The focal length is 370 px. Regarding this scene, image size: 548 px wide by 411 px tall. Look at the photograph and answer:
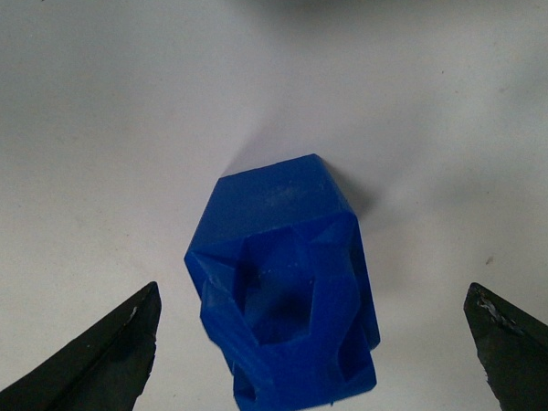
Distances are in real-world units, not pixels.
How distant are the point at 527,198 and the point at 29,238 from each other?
227 millimetres

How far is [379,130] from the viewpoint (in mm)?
152

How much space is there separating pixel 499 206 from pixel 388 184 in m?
0.056

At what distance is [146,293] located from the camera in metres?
0.091

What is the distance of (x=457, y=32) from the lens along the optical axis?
0.462 feet

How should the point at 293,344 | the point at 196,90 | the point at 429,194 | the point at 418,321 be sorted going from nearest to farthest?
the point at 293,344, the point at 196,90, the point at 429,194, the point at 418,321

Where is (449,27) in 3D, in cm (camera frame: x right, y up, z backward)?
(6.8, 6.9, -14.0)

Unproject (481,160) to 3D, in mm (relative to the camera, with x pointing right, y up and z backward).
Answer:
(92, 20, -160)

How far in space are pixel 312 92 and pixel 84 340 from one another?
0.376 ft

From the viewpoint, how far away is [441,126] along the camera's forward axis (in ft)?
0.502

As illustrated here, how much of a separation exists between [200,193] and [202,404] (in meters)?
0.124

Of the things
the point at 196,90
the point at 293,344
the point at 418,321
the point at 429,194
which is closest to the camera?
the point at 293,344

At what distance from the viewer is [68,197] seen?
0.153m

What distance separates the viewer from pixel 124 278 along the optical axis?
16.8 centimetres

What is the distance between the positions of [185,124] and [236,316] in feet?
0.308

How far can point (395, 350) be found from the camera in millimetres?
195

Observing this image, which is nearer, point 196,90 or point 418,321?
point 196,90

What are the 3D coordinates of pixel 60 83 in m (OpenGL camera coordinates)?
(-0.081, 0.046, -0.138)

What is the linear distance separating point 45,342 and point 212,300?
0.150 meters

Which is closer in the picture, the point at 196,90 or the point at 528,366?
the point at 528,366

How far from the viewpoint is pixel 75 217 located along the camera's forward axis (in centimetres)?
15.6

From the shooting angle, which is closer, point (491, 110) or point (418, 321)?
point (491, 110)

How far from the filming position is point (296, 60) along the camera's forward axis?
0.140 meters
